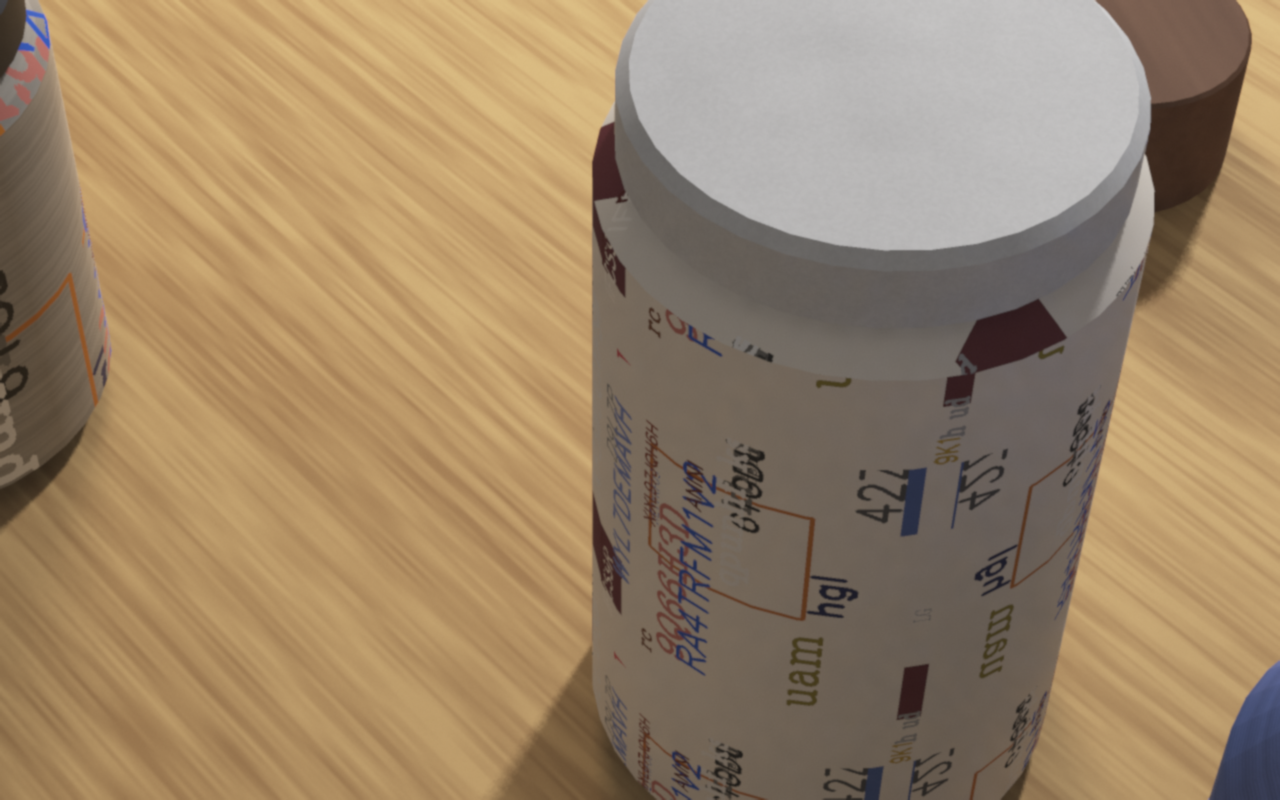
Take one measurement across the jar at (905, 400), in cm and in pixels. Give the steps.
True span ~ 8.1 cm
Edges: (592, 400), (1114, 400)
Span in the image = 1114 - 592 = 522 px
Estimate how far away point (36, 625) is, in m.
0.488
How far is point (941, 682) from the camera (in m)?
0.414
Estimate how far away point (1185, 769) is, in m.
0.470
